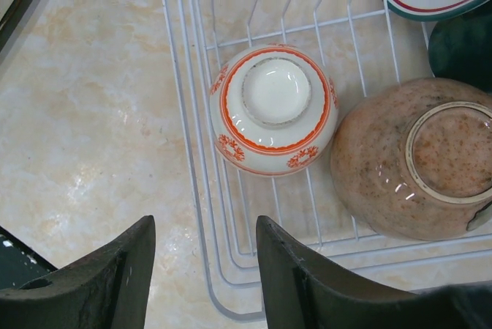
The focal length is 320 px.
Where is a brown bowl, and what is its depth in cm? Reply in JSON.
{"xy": [426, 155], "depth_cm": 20.5}
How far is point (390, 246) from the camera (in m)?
0.289
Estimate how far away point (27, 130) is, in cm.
33.5
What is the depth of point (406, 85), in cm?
22.1
